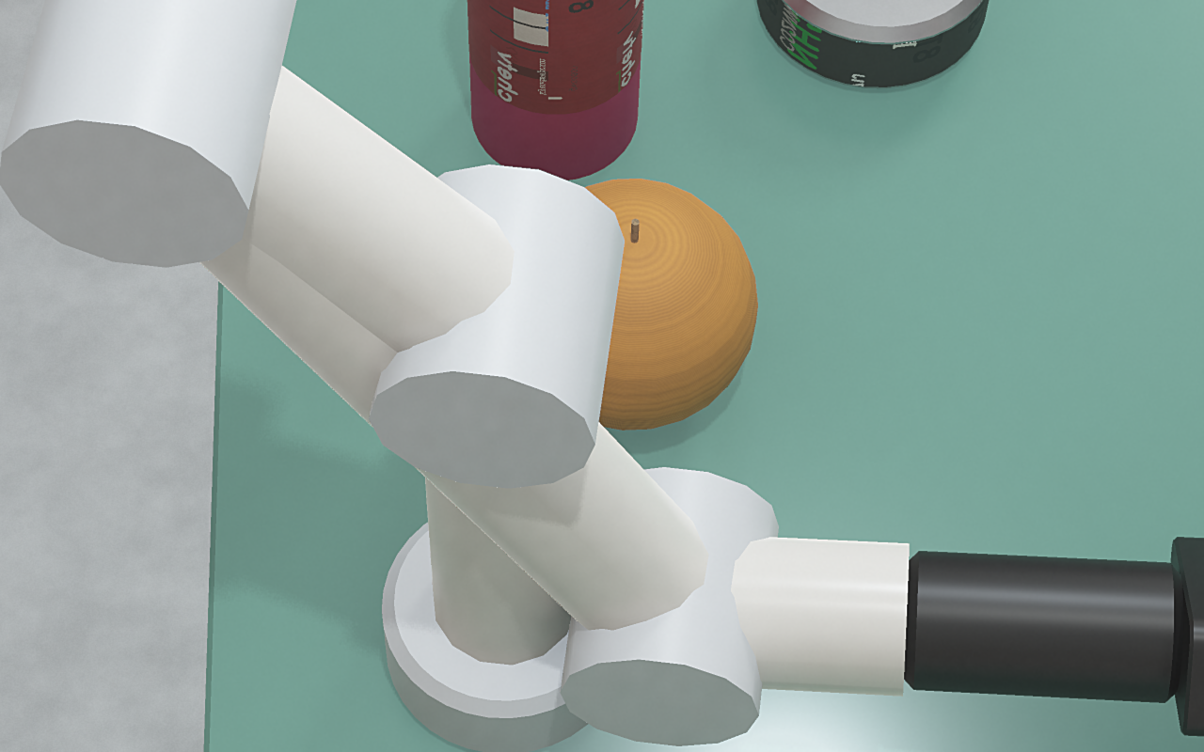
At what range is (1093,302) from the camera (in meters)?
0.988

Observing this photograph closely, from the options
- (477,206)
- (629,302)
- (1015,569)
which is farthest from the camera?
(629,302)

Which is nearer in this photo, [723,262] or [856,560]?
[856,560]

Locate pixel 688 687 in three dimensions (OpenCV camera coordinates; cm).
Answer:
(2.5, 9.0, 82.5)

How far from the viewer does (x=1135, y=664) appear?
2.690 ft

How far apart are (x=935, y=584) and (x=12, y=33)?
1207 mm

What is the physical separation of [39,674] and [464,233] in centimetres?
100.6

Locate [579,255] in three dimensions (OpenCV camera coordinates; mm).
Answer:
(-6, -31, 736)

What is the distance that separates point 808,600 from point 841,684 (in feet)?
0.094

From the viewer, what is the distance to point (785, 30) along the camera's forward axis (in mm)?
1026

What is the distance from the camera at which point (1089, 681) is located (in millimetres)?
825

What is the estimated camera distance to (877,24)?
3.295ft

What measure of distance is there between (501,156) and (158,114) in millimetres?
375

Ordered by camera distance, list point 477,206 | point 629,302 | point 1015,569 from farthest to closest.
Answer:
point 629,302 > point 1015,569 > point 477,206

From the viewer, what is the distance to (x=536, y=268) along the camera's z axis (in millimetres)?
727

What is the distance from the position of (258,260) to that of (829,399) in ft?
1.047

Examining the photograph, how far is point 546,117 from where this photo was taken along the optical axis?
977 mm

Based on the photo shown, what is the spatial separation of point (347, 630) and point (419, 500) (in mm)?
52

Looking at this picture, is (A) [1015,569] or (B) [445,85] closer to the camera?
(A) [1015,569]

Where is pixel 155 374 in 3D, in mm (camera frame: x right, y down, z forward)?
(-276, -1, 1760)

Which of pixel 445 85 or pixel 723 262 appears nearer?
pixel 723 262

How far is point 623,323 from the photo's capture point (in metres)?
0.898

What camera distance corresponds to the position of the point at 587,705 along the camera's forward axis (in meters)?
0.844
